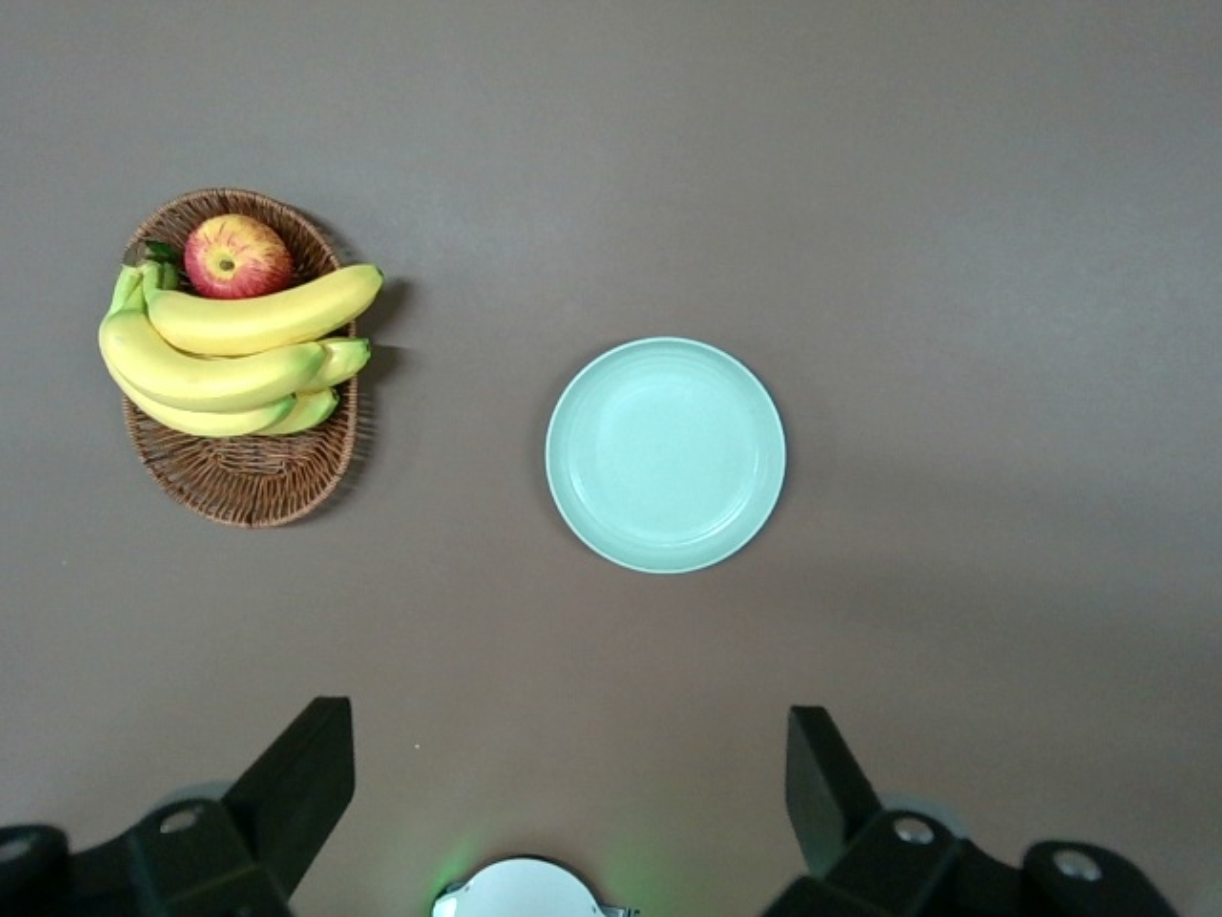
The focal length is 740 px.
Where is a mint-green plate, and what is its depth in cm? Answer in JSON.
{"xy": [663, 430], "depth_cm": 63.2}
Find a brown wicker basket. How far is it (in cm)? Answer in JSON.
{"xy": [252, 482], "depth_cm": 65.4}
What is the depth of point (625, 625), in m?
0.671
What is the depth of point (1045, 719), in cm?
66.2
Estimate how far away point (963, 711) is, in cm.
66.5
